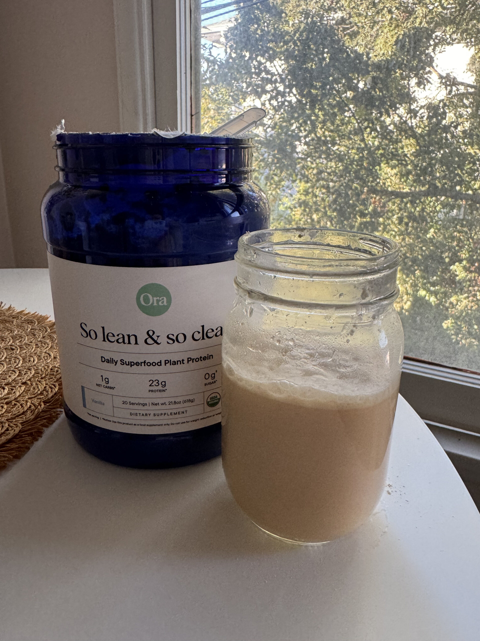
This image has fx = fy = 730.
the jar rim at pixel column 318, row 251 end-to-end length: 3.1 inches
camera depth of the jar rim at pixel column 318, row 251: 14.8 inches
